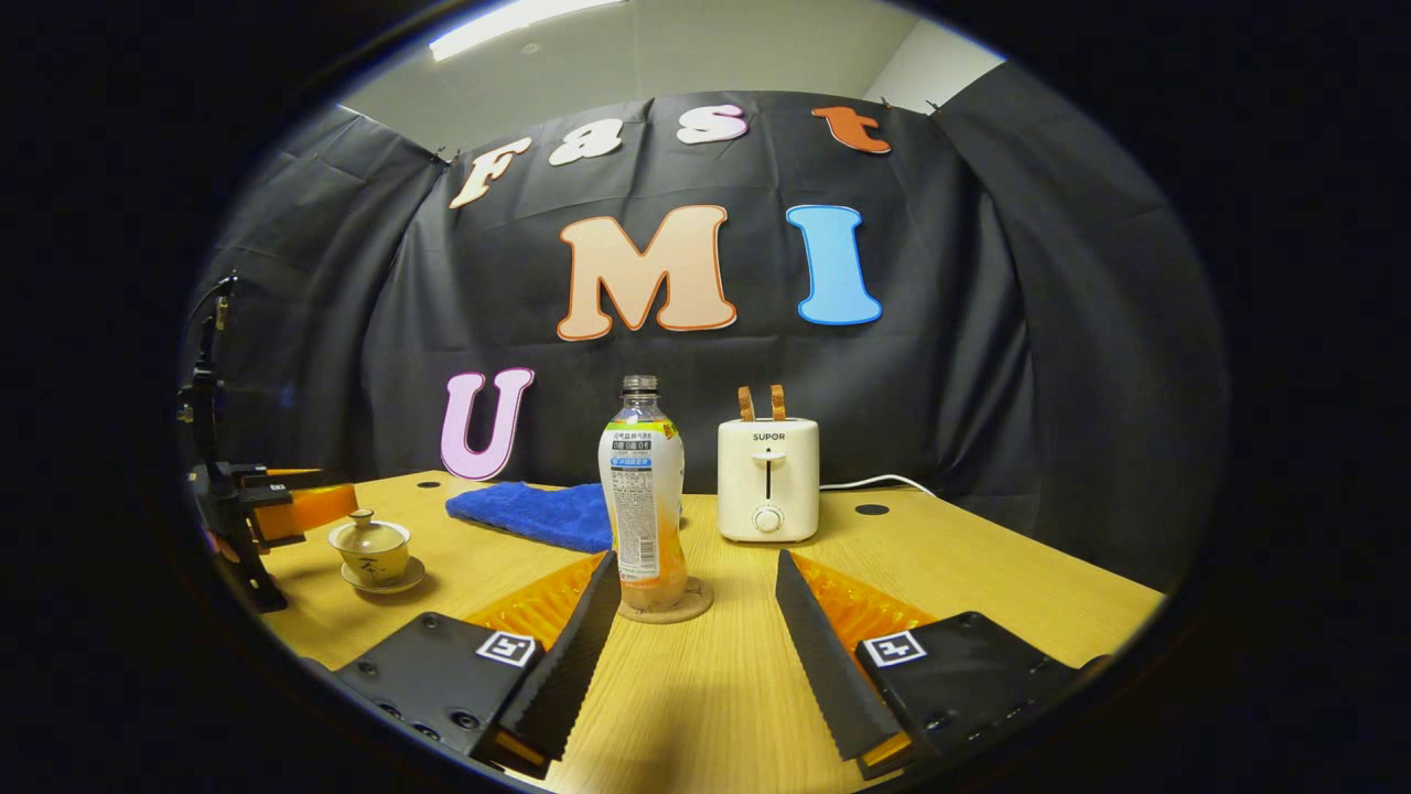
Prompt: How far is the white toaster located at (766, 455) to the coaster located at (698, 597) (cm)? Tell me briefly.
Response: ~19.0 centimetres

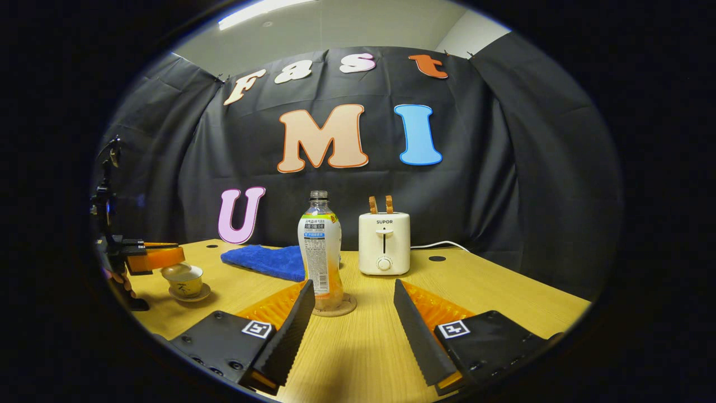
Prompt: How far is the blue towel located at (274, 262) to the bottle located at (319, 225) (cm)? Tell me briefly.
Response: ~28.9 centimetres

